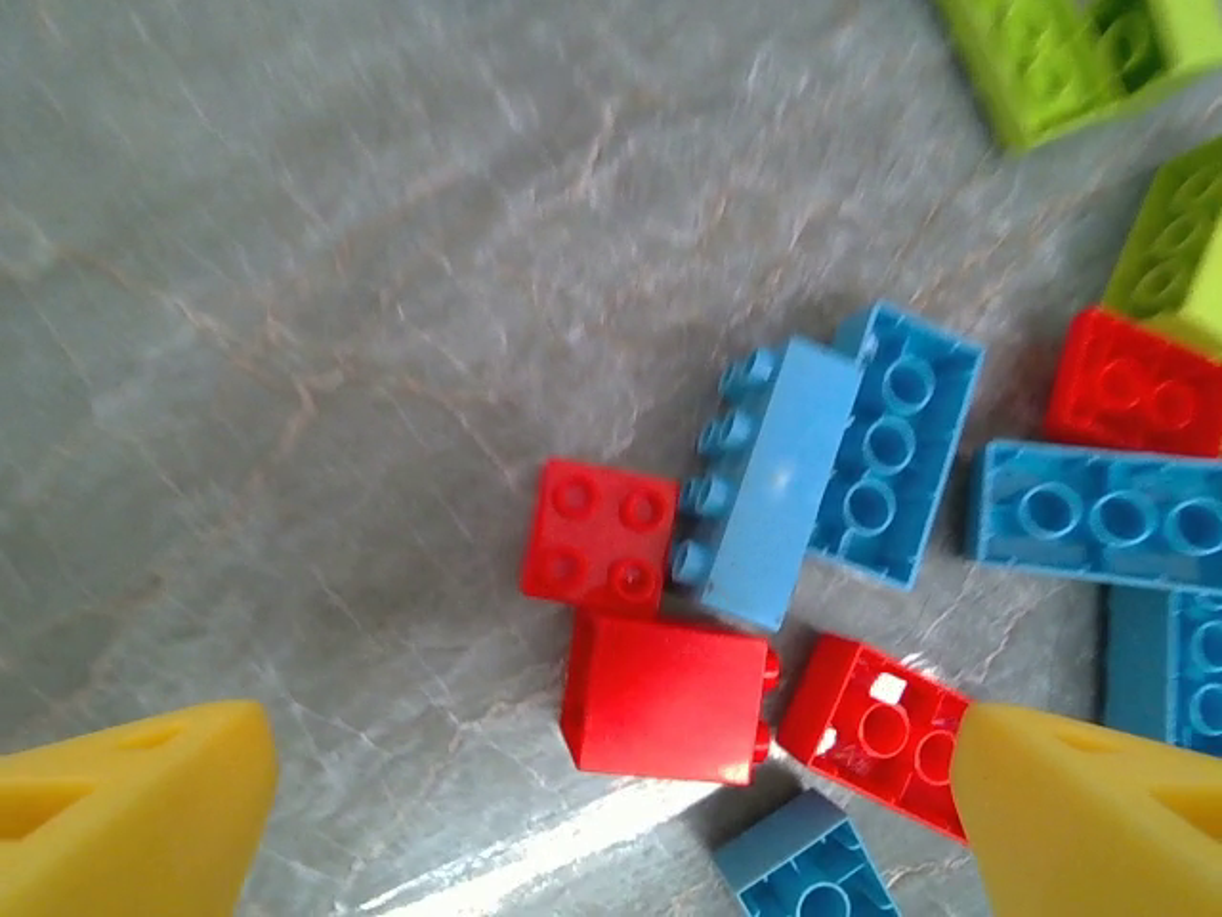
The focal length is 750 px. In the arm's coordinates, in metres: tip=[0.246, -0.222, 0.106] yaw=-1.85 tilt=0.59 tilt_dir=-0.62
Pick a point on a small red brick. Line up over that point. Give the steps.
Small red brick: at (598, 535)
Going straight down, the gripper lands at: (534, 639)
Gap right in the picture ≈ 0.013 m
Gap up in the picture ≈ 0.026 m
Picture right, in the arm's axes = (cos(yaw), sin(yaw)) = (cos(-1.85), sin(-1.85)) = (-0.276, -0.961)
Picture up, in the arm's axes = (-sin(yaw), cos(yaw)) = (0.961, -0.276)
Move = gap right · picture right + gap up · picture up = 0.013 · (-0.276, -0.961) + 0.026 · (0.961, -0.276) = (0.021, -0.020) m
Goal = tip + move = (0.246, -0.222) + (0.021, -0.020) = (0.267, -0.242) m
Distance to move = √(0.021² + (-0.020)²) = 0.029 m
Already lined up (within 0.02 m)? 0.029 ≥ 0.02, so no
